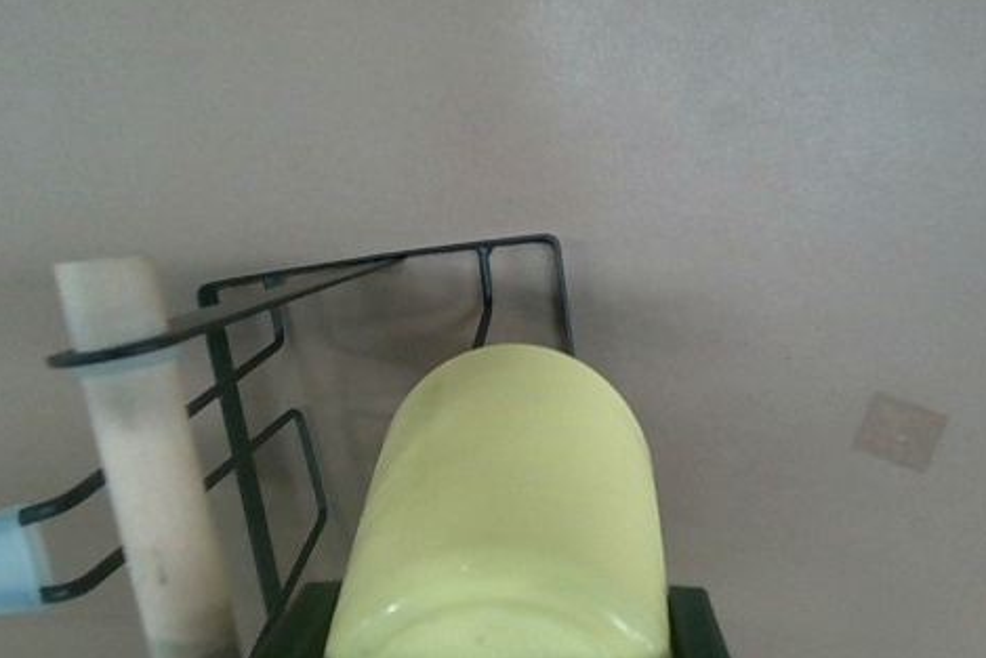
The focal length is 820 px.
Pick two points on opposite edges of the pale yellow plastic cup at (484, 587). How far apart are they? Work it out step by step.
True span ≈ 5.5 cm
Edge pixels: (343, 587), (665, 587)
Apparent span = 665 - 343 = 322 px
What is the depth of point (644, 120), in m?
0.284
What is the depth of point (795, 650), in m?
0.314
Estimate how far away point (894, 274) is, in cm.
29.0
